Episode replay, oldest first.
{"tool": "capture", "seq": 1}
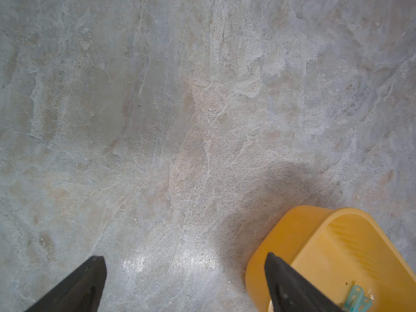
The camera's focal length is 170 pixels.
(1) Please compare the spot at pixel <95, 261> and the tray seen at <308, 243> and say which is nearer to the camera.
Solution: the spot at pixel <95, 261>
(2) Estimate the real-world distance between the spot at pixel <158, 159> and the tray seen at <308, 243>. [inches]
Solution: roughly 6.8 inches
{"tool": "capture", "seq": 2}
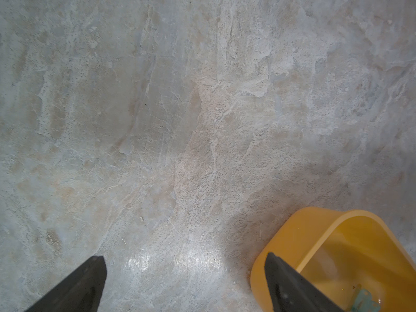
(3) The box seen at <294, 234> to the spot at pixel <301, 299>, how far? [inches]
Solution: roughly 6.1 inches
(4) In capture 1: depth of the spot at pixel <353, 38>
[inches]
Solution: roughly 11.5 inches
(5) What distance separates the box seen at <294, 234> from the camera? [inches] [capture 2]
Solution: roughly 8.1 inches
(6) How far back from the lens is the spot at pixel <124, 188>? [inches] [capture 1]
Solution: roughly 7.3 inches
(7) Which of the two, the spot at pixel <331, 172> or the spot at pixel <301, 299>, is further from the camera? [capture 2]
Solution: the spot at pixel <331, 172>
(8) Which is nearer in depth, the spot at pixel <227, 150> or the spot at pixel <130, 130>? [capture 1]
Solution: the spot at pixel <130, 130>
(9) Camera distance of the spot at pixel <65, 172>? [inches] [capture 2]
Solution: roughly 6.6 inches
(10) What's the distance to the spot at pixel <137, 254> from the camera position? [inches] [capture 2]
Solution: roughly 7.4 inches
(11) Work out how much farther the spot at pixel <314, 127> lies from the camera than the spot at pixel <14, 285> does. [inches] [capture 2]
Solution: roughly 4.3 inches
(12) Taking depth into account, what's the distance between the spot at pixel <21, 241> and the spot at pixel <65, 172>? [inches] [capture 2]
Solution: roughly 3.1 inches
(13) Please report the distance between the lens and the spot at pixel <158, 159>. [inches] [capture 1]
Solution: roughly 7.8 inches
